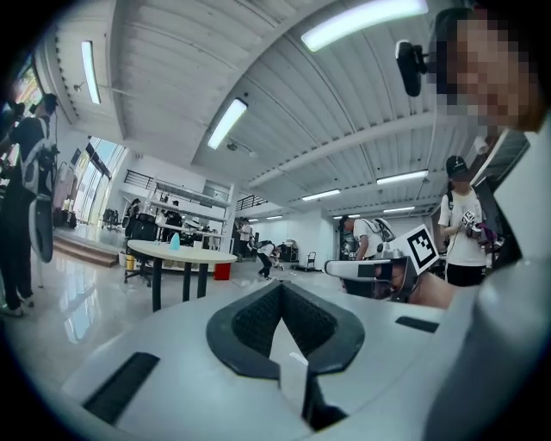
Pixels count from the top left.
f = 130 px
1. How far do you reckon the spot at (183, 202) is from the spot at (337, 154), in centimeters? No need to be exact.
Just about 809 centimeters.
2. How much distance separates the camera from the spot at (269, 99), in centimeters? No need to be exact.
Looks like 150 centimeters.
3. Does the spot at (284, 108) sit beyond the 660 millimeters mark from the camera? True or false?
True.
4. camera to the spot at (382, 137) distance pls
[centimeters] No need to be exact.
Roughly 173 centimeters.
